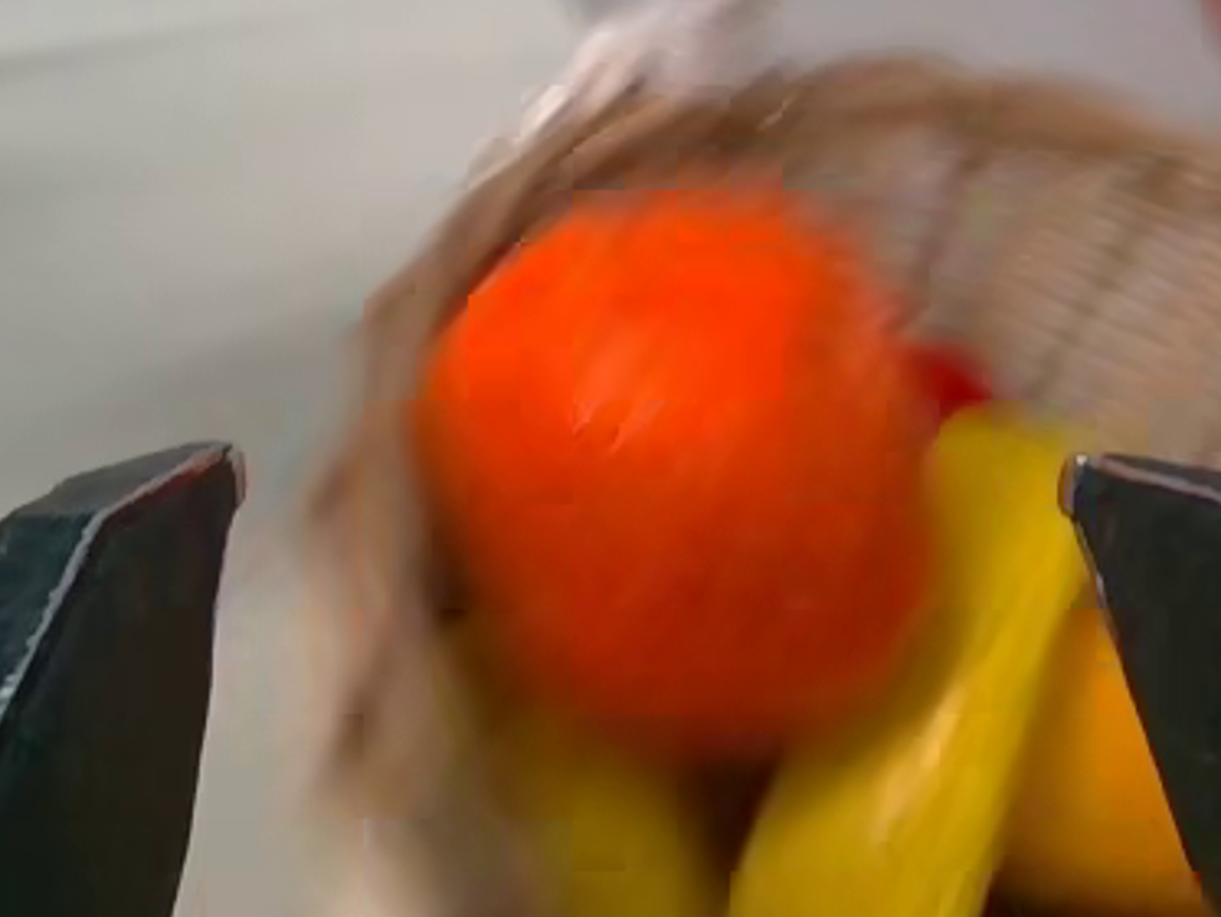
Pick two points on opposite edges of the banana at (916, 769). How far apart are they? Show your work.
Real size: about 2.6 cm
Edges: (818, 740), (1009, 798)
Size in the image = sqrt((1009 - 818)^2 + (798 - 740)^2) = 200 px
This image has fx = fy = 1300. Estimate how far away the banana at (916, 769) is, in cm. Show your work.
Depth = focal length * real size / size in the image = 1300 * 2.6 / 200 = 16.9 cm
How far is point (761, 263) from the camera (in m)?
0.161
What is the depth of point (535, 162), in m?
0.197
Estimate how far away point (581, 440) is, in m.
0.149
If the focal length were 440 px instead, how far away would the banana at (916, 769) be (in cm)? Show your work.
Depth = focal length * real size / size in the image = 440 * 2.6 / 200 = 5.7 cm
